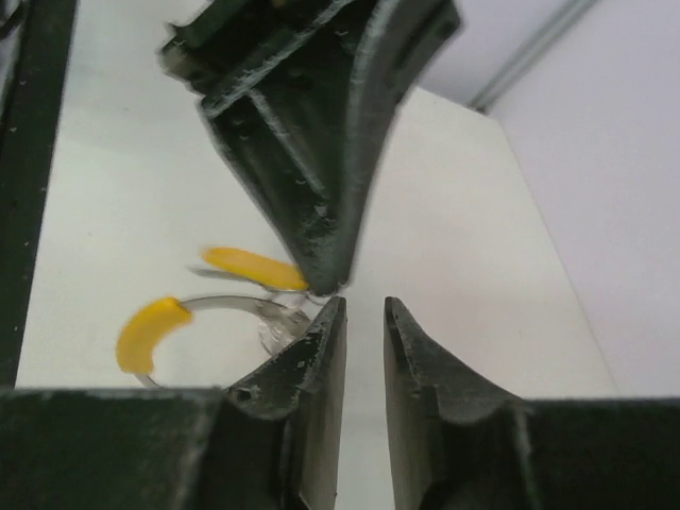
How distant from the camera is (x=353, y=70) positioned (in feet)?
0.534

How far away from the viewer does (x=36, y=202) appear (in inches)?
14.47

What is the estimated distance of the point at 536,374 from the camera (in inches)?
21.79

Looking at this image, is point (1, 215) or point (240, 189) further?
point (240, 189)

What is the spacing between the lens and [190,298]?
38.2 cm

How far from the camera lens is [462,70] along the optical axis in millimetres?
843

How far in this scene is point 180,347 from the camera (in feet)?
1.176

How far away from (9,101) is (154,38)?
172mm

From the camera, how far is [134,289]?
36.5 cm

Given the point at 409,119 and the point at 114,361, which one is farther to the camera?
the point at 409,119

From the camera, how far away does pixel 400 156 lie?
0.643m

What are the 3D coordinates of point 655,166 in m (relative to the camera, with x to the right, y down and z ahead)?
(0.448, -0.126, 0.617)

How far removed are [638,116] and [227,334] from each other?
65.2 cm

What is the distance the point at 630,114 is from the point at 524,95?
0.217 m

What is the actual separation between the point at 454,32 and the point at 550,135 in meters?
0.680

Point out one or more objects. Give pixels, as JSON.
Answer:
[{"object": "keyring", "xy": [234, 302]}]

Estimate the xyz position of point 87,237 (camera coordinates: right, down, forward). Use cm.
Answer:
(-19.6, -1.4, 36.7)

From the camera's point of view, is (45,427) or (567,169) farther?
(567,169)
